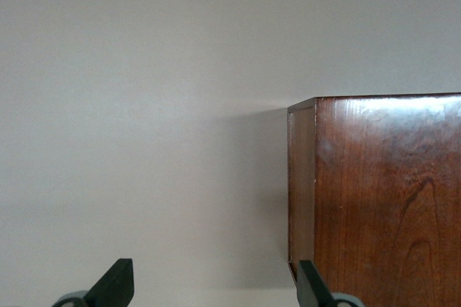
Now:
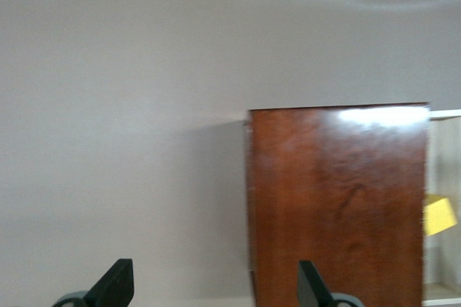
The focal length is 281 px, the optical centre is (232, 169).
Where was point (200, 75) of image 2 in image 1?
[244, 59]
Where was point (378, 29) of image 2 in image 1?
[438, 8]
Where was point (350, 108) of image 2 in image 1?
[424, 97]
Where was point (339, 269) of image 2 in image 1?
[401, 265]
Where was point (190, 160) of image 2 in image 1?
[231, 148]
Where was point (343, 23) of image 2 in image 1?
[400, 3]
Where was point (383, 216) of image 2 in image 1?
[452, 212]
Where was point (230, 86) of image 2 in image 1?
[276, 71]
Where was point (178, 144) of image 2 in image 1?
[219, 131]
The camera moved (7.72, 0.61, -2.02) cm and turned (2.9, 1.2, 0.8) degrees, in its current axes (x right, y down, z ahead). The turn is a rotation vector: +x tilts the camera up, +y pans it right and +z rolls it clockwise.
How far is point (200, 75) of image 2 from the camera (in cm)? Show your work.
Match in image 1: (244, 59)
Lens distortion: small
With the camera's turn undone = (244, 59) rotated by (-2.9, -1.2, -0.8) degrees = (237, 75)
Parallax in x = 237 - 200 = 37 px
Pixels from centre = 237 - 232 = 5 px
Depth = (focal length * move right - pixels from centre * move ahead) / parallax = (281 * 7.72 - 5 * (-2.02)) / 37 = (2169.32 - (-10.1)) / 37 = 2179.42 / 37 = 58.9 cm
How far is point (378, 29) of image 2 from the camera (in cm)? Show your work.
Match in image 1: (438, 8)
Lens distortion: small
With the camera's turn undone = (438, 8) rotated by (-2.9, -1.2, -0.8) degrees = (422, 26)
Parallax in x = 422 - 378 = 44 px
Pixels from centre = 422 - 232 = 190 px
Depth = (focal length * move right - pixels from centre * move ahead) / parallax = (281 * 7.72 - 190 * (-2.02)) / 44 = (2169.32 - (-383.8)) / 44 = 2553.12 / 44 = 58.0 cm
